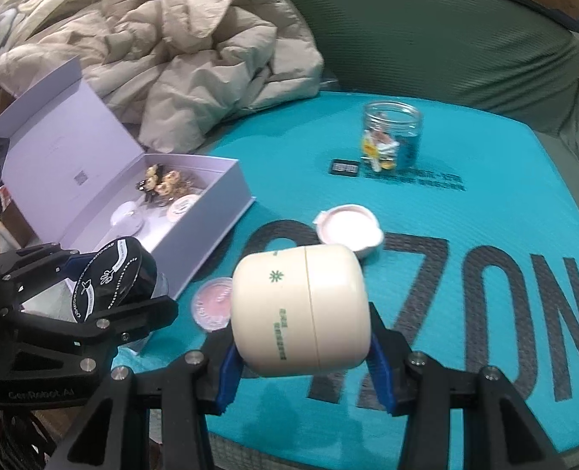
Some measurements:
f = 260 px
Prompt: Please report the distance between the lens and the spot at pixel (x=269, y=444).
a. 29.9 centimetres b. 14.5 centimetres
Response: b. 14.5 centimetres

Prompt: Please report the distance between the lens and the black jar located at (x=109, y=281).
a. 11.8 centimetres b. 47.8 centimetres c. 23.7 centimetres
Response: a. 11.8 centimetres

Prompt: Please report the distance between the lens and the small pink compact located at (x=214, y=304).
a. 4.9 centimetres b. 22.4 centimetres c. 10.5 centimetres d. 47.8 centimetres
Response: b. 22.4 centimetres

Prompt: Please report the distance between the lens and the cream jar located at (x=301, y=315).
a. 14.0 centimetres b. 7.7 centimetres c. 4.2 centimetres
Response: b. 7.7 centimetres

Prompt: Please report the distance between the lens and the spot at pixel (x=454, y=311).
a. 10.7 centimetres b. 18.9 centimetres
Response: b. 18.9 centimetres

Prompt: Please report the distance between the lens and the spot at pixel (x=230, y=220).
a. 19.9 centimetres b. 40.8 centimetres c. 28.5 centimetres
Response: c. 28.5 centimetres

